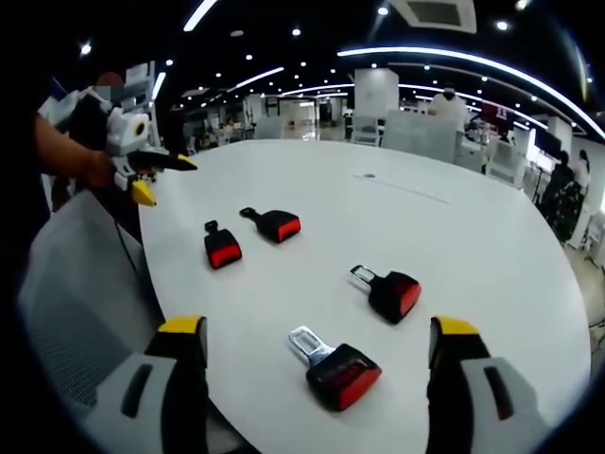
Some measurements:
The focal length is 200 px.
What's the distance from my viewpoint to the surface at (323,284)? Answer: 24.2 cm.
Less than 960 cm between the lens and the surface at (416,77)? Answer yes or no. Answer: Yes.
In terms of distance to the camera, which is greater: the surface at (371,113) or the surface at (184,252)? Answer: The surface at (371,113).
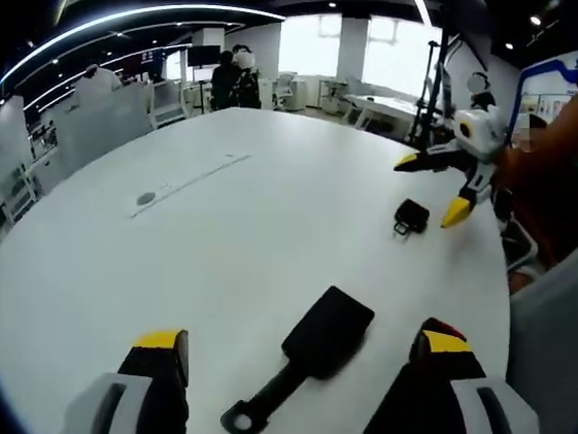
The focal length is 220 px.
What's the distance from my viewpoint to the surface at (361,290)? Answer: 22.2 cm.
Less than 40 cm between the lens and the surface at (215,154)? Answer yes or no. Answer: No.
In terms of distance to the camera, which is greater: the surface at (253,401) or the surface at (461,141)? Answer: The surface at (461,141).
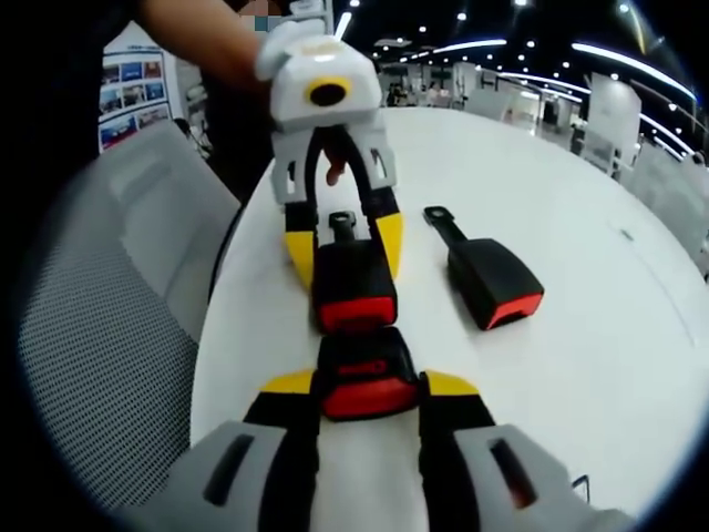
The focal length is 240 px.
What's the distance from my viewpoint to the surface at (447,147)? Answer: 46.3 cm.
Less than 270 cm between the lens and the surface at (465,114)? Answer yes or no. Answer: Yes.
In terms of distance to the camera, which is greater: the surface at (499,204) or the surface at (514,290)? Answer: The surface at (499,204).
